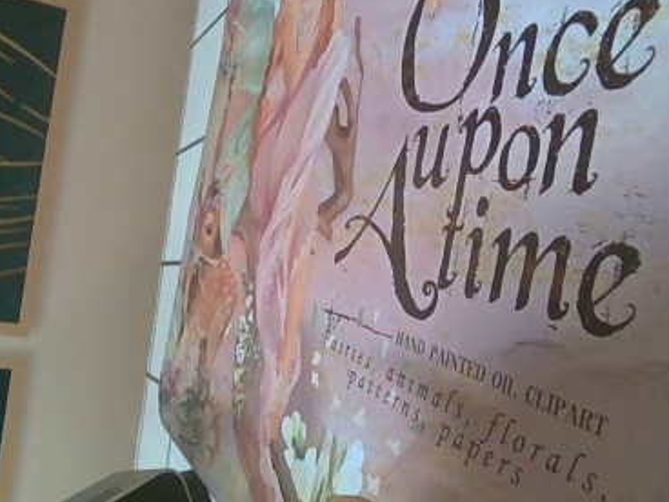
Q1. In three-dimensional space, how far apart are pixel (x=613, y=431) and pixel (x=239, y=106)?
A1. 15 centimeters.

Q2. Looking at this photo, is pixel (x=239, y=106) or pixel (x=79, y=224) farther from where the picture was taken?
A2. Pixel (x=79, y=224).

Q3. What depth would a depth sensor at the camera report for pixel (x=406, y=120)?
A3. 12 centimeters.

